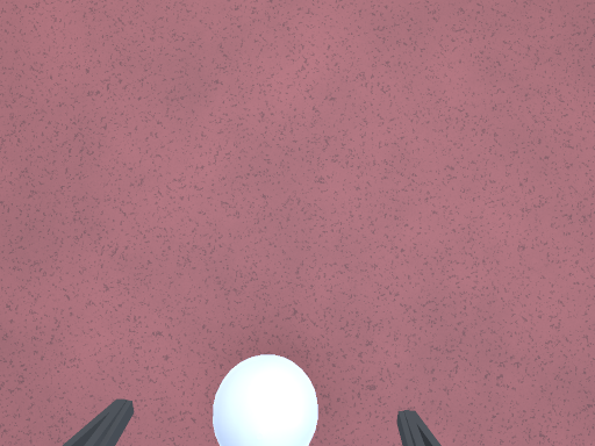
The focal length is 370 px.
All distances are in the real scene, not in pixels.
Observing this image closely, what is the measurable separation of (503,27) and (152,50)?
16.3 cm

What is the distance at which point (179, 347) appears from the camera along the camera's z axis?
16.2cm

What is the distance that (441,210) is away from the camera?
164mm

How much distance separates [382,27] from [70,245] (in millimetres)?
175

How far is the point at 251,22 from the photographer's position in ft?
0.561

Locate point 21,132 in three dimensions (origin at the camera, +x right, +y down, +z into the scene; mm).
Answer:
(-128, -42, 169)

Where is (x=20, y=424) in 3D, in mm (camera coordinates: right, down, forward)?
(-122, 89, 161)

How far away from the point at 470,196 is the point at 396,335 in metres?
0.070

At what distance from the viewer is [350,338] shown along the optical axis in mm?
161

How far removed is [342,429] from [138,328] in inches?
3.92

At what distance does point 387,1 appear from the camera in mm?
171

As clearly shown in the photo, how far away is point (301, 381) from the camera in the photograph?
0.441 ft

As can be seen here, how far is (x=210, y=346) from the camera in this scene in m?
0.162

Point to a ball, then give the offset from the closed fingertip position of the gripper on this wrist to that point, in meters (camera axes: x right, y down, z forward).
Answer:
(265,404), offset (-0.001, 0.004, 0.012)

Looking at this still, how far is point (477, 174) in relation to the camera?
0.165 meters
